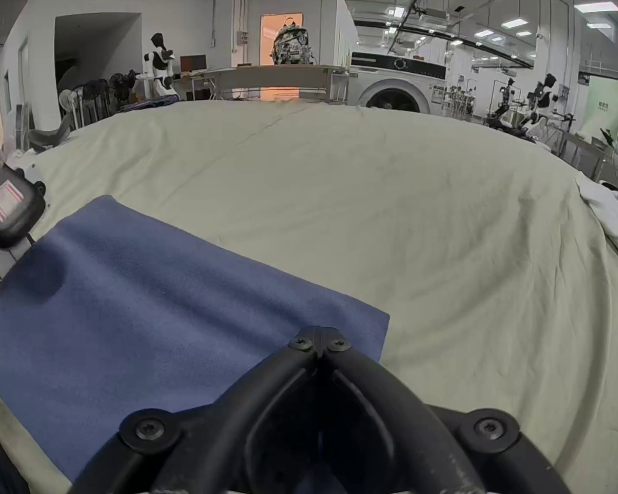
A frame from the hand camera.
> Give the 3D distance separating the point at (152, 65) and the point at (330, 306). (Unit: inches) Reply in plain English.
Best guess: 167.8 in.
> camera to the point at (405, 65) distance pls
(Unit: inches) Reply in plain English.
Somewhere near 41.9 in.
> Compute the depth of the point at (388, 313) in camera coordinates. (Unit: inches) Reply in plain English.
Roughly 5.6 in from the viewpoint.
